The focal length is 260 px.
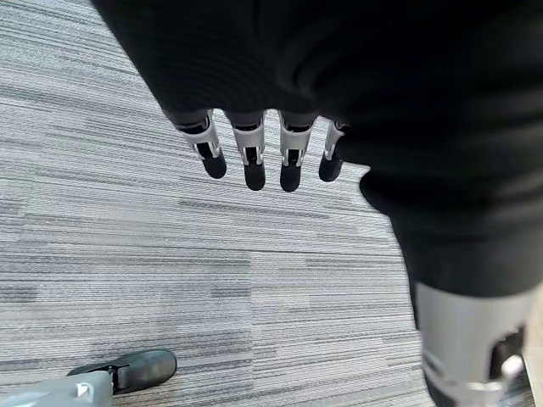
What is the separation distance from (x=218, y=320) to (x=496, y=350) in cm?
55.7

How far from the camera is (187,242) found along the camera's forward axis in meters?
0.582

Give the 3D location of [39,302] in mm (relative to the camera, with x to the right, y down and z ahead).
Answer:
(-411, 143, 456)

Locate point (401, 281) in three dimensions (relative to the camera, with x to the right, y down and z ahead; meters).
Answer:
(0.394, 0.197, 0.832)

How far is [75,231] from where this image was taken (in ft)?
1.658

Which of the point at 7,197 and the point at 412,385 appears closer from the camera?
the point at 7,197

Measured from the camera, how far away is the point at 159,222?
0.569 meters

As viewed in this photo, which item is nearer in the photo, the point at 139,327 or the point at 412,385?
the point at 139,327

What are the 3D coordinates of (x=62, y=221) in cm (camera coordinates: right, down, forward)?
(-40.7, 0.4, 50.2)

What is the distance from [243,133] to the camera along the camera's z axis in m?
0.147

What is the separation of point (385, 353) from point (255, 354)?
377 millimetres

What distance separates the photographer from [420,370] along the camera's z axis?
2.475 ft

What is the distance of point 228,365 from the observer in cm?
54.4

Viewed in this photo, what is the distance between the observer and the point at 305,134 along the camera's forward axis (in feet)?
0.444

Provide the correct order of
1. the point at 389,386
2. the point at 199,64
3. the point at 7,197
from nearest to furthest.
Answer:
the point at 199,64 < the point at 7,197 < the point at 389,386

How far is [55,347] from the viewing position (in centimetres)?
44.6

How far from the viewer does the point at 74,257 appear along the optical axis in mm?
494

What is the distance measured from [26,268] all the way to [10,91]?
36.7cm

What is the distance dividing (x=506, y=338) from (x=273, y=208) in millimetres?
642

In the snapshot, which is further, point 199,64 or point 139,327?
point 139,327

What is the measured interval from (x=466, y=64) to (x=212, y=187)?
24.87 inches

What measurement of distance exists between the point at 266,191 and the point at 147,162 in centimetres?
29.2

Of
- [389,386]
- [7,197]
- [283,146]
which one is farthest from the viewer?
[389,386]
